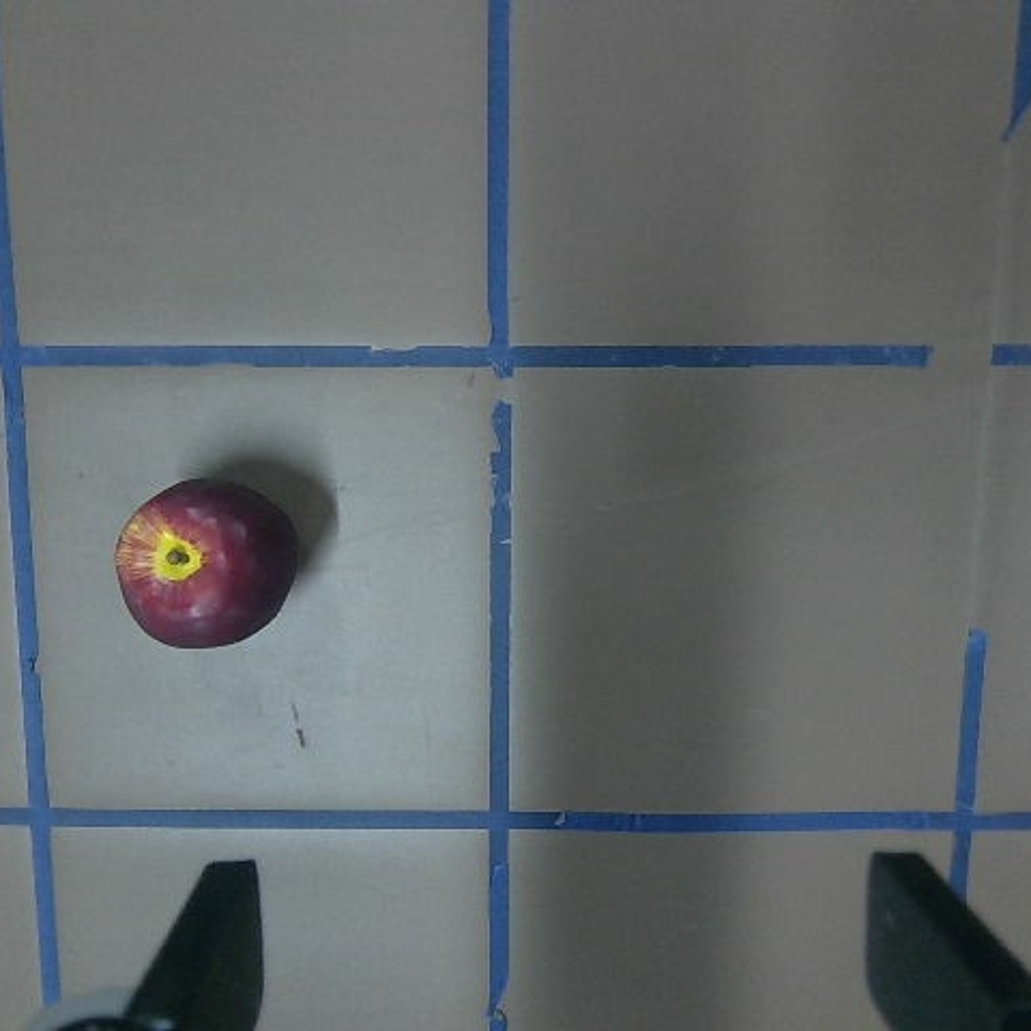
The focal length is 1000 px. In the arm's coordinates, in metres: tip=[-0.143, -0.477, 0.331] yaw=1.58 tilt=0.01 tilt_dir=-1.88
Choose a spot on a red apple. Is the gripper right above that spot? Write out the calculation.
Red apple: pixel (209, 548)
Going straight down, the gripper lands at: (515, 559)
Error right in the image ≈ -0.132 m
Error up in the image ≈ 0.017 m
Image right, in the arm's axes = (cos(yaw), sin(yaw)) = (cos(1.58), sin(1.58)) = (-0.009, 1.000)
Image up, in the arm's axes = (-sin(yaw), cos(yaw)) = (-1.000, -0.009)
Move = error right × image right + error up × image up = -0.132 × (-0.009, 1.000) + 0.017 × (-1.000, -0.009) = (-0.016, -0.132) m
Target = tip + move = (-0.143, -0.477) + (-0.016, -0.132) = (-0.159, -0.609) m
Distance to move = √((-0.016)² + (-0.132)²) = 0.133 m
Lined up (within 0.02 m)? 0.133 ≥ 0.02, so no
